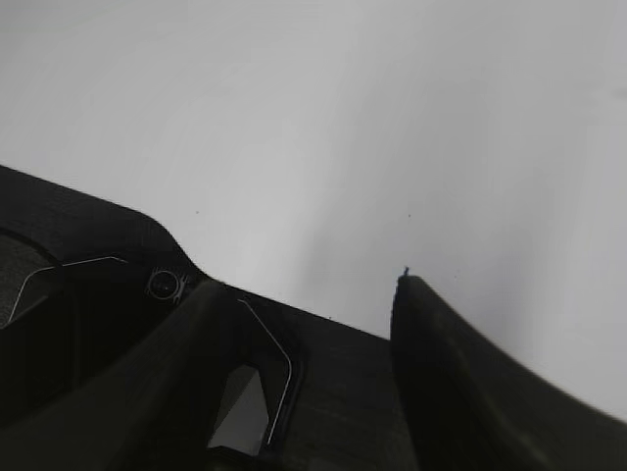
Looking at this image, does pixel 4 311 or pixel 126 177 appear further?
pixel 4 311

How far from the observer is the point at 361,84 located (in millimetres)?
297

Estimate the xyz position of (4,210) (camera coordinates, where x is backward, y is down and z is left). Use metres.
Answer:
(-1.297, -0.020, 0.832)

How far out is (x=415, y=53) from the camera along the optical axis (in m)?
0.30

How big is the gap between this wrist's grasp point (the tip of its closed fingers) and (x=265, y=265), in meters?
0.17

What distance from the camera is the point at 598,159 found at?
0.29 m

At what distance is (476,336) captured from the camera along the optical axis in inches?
3.58

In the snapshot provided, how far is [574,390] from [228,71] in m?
0.28

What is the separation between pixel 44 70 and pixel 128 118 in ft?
0.21

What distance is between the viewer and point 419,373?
0.324ft

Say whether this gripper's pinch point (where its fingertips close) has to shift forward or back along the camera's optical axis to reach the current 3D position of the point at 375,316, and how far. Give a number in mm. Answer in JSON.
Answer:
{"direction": "forward", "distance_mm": 164}

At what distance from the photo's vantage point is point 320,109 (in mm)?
297

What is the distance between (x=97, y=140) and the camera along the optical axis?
0.996 feet

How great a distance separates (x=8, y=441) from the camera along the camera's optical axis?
0.06 m

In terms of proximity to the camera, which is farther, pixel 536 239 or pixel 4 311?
pixel 4 311

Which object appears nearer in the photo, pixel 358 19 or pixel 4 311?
pixel 358 19

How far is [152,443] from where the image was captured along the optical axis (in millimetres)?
66

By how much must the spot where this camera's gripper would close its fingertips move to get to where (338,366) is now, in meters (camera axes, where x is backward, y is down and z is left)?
(-1.080, 0.345, -0.058)

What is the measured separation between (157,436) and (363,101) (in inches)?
10.04

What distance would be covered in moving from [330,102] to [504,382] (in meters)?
0.24

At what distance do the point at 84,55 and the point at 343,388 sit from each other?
1054mm

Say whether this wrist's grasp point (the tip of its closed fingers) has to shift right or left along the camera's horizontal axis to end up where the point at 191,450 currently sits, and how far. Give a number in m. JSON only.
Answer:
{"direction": "left", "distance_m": 0.022}

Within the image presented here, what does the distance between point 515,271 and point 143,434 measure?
26.0 centimetres

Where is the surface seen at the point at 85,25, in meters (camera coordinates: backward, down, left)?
(-0.310, -0.123, 0.147)

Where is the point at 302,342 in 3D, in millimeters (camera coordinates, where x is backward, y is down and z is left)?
(-1211, 315, 34)
